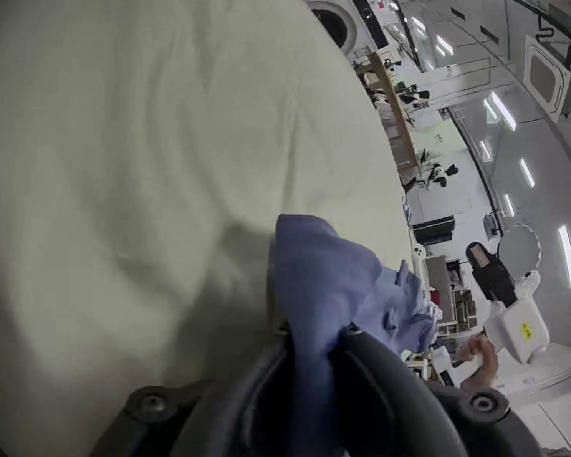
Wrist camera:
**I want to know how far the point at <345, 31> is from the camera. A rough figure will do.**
0.9 m

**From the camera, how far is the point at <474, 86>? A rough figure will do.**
3.9 m

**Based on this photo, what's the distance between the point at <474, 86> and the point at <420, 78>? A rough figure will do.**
1.8 m

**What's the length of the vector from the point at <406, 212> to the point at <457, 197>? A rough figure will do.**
4.4 m

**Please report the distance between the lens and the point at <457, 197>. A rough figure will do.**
3.8 m

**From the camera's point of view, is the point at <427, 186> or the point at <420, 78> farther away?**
The point at <420, 78>

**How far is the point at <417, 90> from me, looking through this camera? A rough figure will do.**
4.8 m

